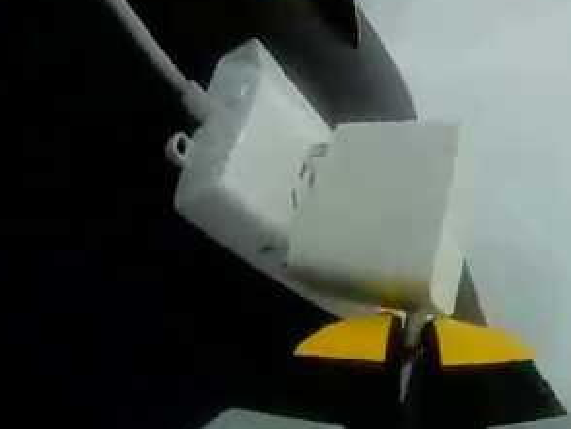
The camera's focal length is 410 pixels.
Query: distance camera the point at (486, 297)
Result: ~56.9 cm
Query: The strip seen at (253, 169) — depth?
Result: ~14.5 cm
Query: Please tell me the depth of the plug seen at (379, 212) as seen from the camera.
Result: ~13.4 cm
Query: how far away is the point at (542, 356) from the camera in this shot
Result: ~48.5 cm
